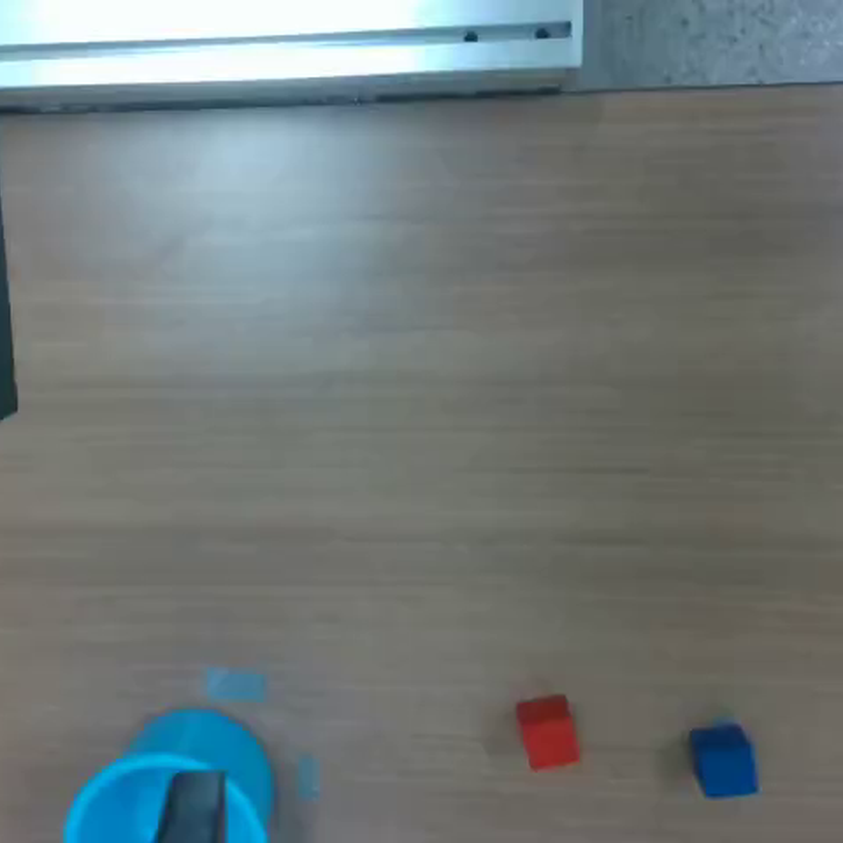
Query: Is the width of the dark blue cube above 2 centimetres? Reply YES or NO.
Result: YES
